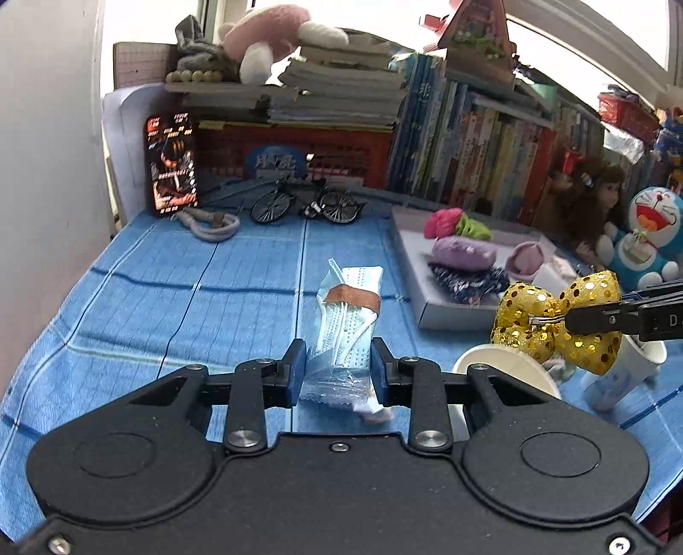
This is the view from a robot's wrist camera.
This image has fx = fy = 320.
<question>Depth of point [270, 268] minus depth of point [392, 329]?
A: 8.9 centimeters
B: 5.2 centimeters
C: 3.1 centimeters</question>
<answer>B</answer>
<question>depth of point [479, 85]
A: 145.0 centimeters
B: 83.9 centimeters
C: 250.6 centimeters
D: 48.5 centimeters</question>
<answer>D</answer>
<question>What distance separates point [239, 202] from the camera?
A: 49.6 centimeters
B: 144.1 centimeters
C: 84.5 centimeters</question>
<answer>A</answer>
<question>Check which of point [482, 178] and point [531, 473] is farther from the camera.
A: point [531, 473]
B: point [482, 178]</question>
<answer>B</answer>
